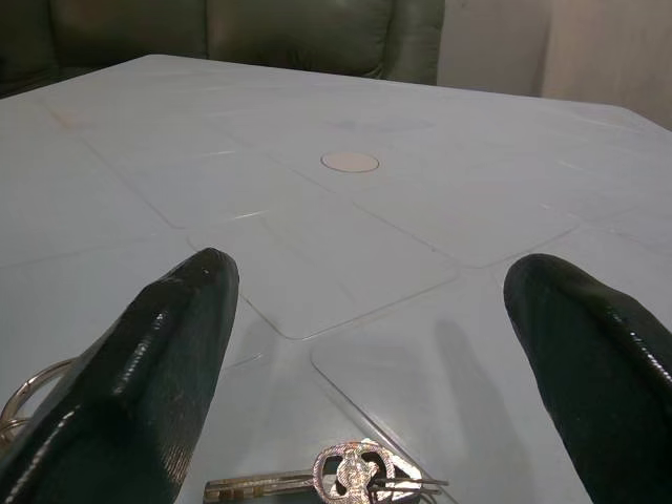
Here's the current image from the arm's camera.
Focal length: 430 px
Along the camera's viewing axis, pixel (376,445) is 5.2 inches out.
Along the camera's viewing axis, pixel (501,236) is 10.0 inches out.
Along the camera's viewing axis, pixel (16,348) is 6.1 inches out.
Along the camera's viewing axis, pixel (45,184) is 10.8 inches out.
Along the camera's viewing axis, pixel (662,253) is 9.8 inches out.
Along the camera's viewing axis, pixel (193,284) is 3.1 inches out.
